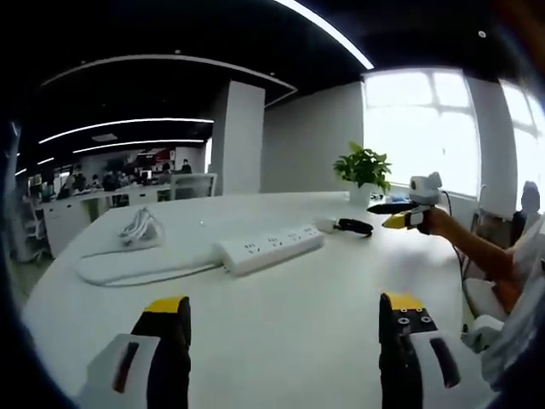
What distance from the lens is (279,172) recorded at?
3476mm

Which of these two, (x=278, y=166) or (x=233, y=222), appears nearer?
(x=233, y=222)

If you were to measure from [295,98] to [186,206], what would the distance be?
3225 mm

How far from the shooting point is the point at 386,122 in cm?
197.2

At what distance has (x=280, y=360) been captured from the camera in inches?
4.44

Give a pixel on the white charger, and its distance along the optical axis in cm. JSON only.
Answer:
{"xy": [324, 225], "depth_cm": 45.4}

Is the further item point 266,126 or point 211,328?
point 266,126

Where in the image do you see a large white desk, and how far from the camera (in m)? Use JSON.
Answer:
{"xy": [324, 332], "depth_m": 0.145}

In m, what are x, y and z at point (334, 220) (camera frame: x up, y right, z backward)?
(-0.012, 0.134, -0.443)

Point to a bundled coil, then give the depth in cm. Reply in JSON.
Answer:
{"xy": [140, 226], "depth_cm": 31.6}

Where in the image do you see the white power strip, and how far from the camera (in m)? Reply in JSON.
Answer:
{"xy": [271, 248], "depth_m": 0.284}

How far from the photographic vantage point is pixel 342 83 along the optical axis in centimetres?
223.7

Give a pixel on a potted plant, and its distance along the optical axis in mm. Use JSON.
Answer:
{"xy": [364, 173], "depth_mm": 932}

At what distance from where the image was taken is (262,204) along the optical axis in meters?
0.811

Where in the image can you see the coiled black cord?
[353, 226]

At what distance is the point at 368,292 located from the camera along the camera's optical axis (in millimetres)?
205

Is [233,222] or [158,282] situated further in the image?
[233,222]

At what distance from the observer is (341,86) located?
2256 millimetres

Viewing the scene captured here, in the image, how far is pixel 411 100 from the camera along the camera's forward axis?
1588mm

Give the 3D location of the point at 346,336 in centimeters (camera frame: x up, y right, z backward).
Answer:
(-11.6, 6.2, -13.6)

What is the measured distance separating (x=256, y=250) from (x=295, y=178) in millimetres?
3037

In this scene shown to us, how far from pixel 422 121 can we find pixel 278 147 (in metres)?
2.653

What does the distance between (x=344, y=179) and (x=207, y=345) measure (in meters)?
1.140
